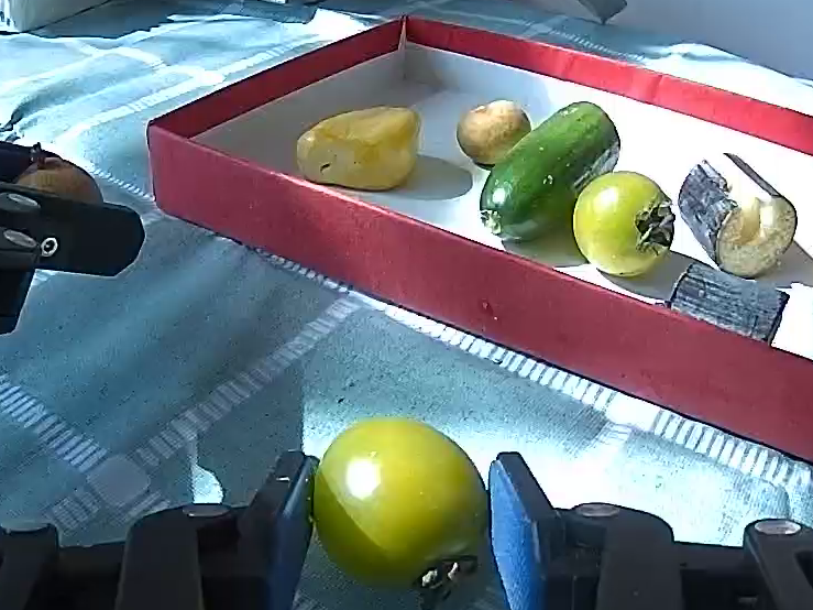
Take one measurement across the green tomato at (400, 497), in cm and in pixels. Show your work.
Real size ≈ 3.0 cm
Edge pixels: (400, 417), (400, 586)
Size in the image = 586 − 417 = 169 px
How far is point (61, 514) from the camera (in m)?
0.177
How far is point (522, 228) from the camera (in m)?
0.274
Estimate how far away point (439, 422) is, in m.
0.214
